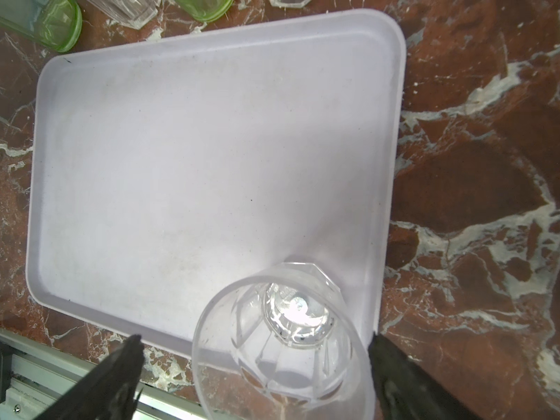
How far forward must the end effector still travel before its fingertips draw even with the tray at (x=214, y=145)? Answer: 6.2 inches
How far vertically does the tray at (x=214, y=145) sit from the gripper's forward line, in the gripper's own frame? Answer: 1.6 inches up
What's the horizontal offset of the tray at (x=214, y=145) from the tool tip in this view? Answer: 1.5 inches to the left
